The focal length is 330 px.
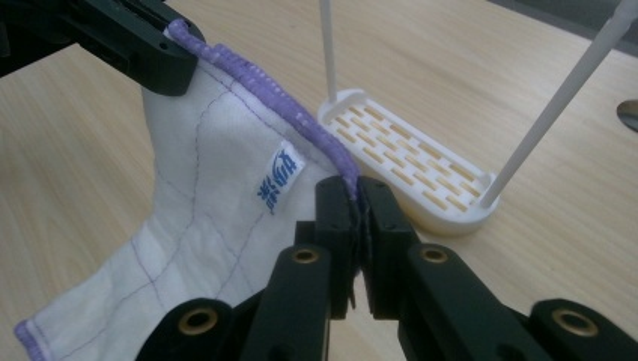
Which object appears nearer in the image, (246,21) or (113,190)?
(113,190)

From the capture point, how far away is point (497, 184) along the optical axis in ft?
0.686

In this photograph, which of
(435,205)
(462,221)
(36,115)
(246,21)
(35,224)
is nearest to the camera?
(462,221)

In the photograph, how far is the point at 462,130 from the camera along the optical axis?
0.996 feet

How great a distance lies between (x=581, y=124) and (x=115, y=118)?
457 mm

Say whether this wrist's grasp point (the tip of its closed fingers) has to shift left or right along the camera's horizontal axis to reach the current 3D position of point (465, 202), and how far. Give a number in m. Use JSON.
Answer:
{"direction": "right", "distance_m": 0.104}

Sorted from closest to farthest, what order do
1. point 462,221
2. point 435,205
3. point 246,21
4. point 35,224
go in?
point 462,221 < point 435,205 < point 35,224 < point 246,21

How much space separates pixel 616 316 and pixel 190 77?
11.31 inches

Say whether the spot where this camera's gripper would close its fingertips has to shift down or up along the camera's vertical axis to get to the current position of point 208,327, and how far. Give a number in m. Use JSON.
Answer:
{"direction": "down", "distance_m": 0.018}

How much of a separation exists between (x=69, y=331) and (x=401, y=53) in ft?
1.285

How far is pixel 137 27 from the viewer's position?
0.096 m

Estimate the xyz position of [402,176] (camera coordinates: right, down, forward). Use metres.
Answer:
(0.068, -0.003, 0.266)

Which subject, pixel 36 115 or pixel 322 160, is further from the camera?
pixel 36 115

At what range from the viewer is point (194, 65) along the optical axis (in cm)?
11.0

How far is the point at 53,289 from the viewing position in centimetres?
24.4

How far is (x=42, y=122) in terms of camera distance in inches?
13.47

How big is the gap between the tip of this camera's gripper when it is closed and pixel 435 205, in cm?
15.9

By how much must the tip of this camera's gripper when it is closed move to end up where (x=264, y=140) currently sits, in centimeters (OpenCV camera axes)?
(-2.8, -2.0, 0.0)

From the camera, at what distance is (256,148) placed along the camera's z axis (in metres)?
0.116

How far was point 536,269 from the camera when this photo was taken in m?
0.231

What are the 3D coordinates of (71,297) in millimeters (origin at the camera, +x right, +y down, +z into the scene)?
(-181, 86, 238)

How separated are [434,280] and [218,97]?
0.095 m

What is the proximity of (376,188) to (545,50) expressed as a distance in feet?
1.252

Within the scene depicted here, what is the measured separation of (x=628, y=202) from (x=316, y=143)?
0.290 metres

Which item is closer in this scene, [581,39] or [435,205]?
[435,205]

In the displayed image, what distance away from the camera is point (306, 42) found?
389 millimetres

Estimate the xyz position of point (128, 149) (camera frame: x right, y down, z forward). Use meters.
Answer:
(-0.184, -0.030, 0.315)
